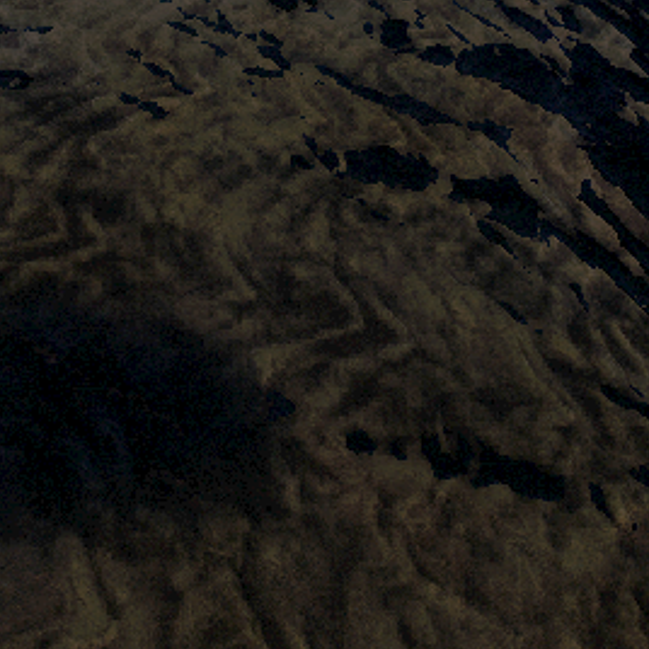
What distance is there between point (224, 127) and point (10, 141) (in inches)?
45.9

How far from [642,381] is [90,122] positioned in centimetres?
309

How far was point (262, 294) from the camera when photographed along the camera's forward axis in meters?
3.44

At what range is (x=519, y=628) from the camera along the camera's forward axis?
275 centimetres

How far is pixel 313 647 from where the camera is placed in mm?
2552

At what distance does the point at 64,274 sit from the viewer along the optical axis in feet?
10.7

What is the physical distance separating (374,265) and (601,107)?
2718 millimetres

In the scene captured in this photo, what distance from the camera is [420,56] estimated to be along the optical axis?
5086mm

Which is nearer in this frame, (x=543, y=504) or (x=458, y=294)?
(x=543, y=504)

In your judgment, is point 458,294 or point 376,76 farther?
point 376,76

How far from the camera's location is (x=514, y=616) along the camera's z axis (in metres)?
2.77

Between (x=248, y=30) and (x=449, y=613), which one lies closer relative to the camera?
(x=449, y=613)

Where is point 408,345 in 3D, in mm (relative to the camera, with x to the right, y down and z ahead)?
(342, 58, 3403)

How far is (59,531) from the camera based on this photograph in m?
2.56

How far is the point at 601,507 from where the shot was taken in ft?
10.5

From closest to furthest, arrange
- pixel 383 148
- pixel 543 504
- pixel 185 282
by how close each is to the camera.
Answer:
pixel 543 504, pixel 185 282, pixel 383 148

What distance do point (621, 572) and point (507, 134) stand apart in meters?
2.67

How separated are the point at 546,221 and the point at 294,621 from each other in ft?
8.71

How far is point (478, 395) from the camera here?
3370 millimetres

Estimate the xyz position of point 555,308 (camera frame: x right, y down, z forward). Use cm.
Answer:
(109, -11, 389)

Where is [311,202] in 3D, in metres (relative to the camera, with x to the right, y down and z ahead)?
(-0.07, -0.64, 3.94)

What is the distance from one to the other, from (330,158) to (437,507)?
1.99m

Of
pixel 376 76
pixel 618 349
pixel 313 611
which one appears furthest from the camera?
pixel 376 76
